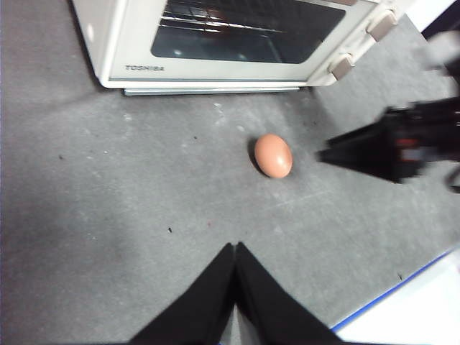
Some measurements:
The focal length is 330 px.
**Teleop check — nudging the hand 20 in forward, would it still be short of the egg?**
Nope

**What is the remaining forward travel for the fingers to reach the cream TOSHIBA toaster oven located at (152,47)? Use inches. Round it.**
~9 in

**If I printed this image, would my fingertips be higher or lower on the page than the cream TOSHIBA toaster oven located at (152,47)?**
Lower

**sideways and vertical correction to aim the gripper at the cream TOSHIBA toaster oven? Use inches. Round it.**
Left: 3 in and up: 3 in

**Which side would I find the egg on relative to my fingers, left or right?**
Right

